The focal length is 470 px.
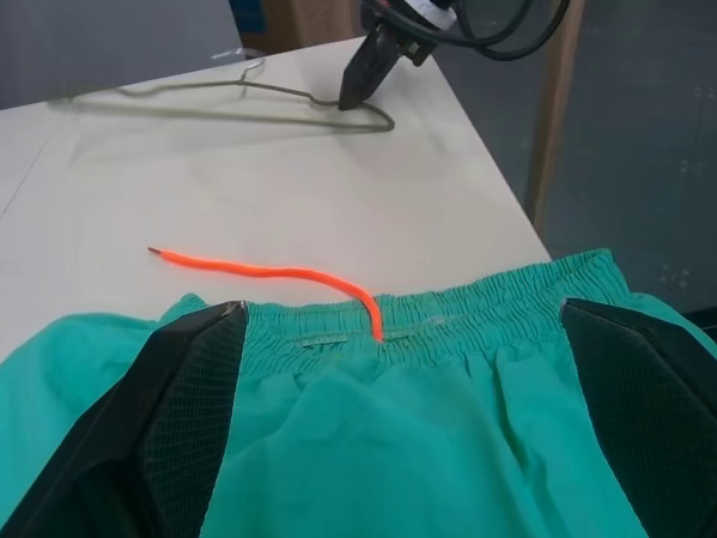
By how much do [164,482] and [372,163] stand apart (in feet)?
0.997

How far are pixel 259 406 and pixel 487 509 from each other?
96 mm

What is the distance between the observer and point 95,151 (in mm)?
406

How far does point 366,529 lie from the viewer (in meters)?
0.153

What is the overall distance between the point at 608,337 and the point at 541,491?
3.49 inches

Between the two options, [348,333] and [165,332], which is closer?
[165,332]

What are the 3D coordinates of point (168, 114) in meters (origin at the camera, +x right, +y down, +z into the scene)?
(-0.174, -0.141, 0.433)

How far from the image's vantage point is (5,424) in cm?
20.3

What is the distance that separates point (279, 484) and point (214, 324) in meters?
0.099

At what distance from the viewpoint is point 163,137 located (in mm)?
407

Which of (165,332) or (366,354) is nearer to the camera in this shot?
(165,332)

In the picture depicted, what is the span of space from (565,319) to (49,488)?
95mm

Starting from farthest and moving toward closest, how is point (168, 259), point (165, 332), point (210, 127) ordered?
point (210, 127)
point (168, 259)
point (165, 332)

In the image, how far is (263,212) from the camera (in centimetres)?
32.2

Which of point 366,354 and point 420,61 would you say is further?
point 420,61

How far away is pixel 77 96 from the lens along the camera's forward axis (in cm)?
48.5

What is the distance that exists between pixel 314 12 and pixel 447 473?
1132 millimetres

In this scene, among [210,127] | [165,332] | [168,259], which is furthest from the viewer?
[210,127]

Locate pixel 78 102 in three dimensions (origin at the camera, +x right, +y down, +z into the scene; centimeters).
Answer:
(-28.0, -16.7, 47.4)

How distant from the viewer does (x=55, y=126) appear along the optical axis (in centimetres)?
44.7

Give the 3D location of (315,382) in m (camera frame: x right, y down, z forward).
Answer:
(-0.015, 0.041, 0.169)

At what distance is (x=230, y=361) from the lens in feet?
0.307

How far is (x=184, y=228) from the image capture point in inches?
12.59
